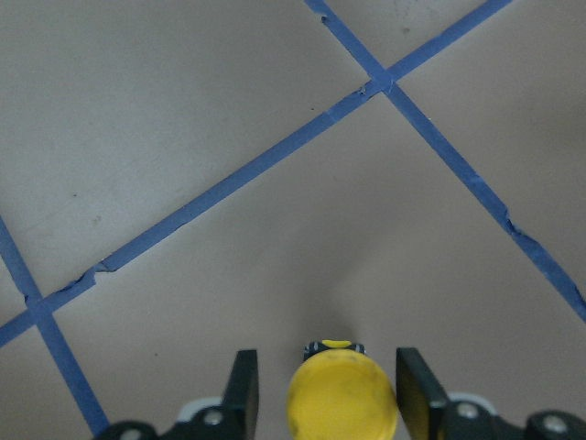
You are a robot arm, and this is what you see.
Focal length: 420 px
Along the optical axis, the point at (472, 81) is offset behind the cap at (341, 400) by 0.115 m.
The direct distance between the point at (25, 108) and the cap at (341, 400) works out to 0.267 m.
The camera's distance to the point at (132, 325) is greater than its distance to the point at (243, 359) by 0.093 m.
The camera is separated from the point at (521, 269) by 0.224 m.
Checking the point at (467, 20) against the point at (560, 358), the one with less depth is the point at (560, 358).
The distance from the camera to the point at (25, 108) is 0.272 m.
